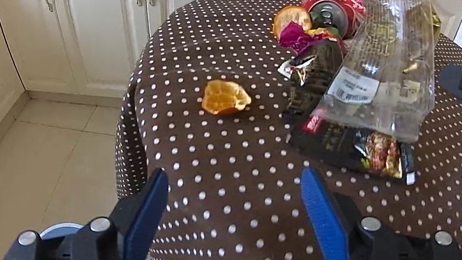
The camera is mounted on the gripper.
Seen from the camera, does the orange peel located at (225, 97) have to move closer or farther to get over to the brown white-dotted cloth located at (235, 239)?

Closer

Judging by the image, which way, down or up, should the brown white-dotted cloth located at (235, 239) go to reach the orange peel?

Up

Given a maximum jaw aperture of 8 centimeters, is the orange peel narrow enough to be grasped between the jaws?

Yes

